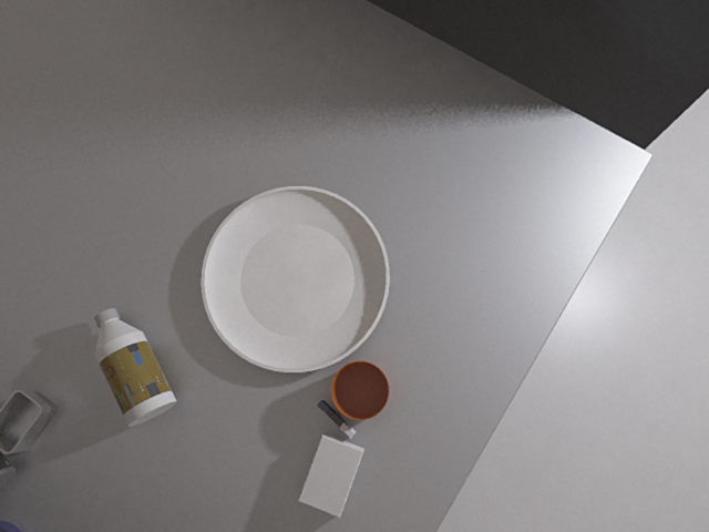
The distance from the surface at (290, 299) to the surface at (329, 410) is 16.5 cm.
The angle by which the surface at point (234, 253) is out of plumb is 73 deg.
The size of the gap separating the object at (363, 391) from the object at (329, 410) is 0.7 cm.
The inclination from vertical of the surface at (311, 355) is 67 deg.
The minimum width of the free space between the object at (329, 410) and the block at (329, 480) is 0.8 cm.
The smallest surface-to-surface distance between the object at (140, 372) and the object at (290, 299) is 8.6 cm.
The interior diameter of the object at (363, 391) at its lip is 7.2 cm.
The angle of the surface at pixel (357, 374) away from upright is 90 deg.
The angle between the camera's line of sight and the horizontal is 79 deg.
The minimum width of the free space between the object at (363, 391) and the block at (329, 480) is 3.3 cm.
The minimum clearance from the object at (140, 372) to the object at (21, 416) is 9.0 cm.
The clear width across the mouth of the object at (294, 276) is 24.9 cm.
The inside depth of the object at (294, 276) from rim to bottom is 2.4 cm.
